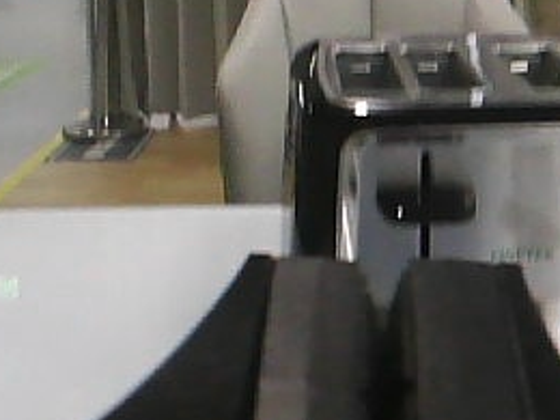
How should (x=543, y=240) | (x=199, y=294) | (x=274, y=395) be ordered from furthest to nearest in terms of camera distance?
(x=199, y=294) → (x=543, y=240) → (x=274, y=395)

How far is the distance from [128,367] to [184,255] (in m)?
0.184

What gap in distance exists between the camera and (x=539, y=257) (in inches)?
23.48

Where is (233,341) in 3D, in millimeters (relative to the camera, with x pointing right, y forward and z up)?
(-4, 102, -12)

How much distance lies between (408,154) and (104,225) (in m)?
0.415

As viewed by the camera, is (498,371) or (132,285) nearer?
(498,371)

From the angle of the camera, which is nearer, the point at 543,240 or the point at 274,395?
the point at 274,395

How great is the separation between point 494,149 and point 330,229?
10.2cm

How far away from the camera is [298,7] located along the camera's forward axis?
1566 millimetres

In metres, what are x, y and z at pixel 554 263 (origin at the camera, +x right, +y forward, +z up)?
(0.156, 0.597, -0.031)

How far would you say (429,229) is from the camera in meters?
0.591

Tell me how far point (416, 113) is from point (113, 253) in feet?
1.208

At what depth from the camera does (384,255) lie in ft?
1.957

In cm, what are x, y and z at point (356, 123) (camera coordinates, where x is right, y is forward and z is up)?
(4.2, 57.9, 4.7)

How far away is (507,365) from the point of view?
9.6 cm

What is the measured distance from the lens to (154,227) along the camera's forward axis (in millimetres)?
921

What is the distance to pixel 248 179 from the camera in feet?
4.835

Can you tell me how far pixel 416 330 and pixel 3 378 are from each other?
0.610 meters

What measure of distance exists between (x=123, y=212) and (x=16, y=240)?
10.0cm

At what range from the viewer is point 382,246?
23.42 inches

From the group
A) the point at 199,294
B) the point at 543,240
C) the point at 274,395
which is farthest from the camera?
the point at 199,294

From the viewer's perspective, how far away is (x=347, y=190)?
0.588 m

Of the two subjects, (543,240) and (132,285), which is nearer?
(543,240)
